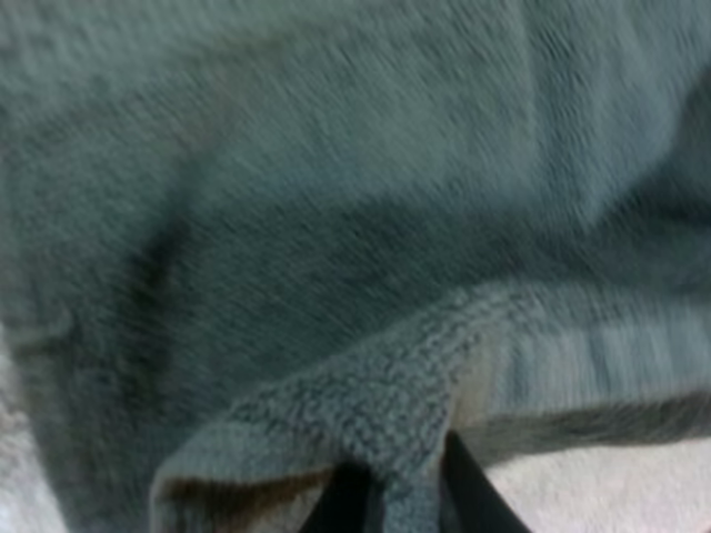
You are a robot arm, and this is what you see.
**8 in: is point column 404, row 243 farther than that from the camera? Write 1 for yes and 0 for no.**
0

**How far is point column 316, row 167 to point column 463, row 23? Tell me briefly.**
Looks like 1.5 in.

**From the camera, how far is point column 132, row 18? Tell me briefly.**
3.8 in or so.

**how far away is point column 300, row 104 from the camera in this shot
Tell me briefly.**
Roughly 4.5 in from the viewpoint.

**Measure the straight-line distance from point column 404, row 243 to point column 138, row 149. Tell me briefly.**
2.0 in

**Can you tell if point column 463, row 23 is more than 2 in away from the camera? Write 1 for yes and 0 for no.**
1

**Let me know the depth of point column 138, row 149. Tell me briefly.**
Looks like 4.0 in.

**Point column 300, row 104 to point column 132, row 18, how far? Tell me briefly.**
Estimated: 1.1 in.

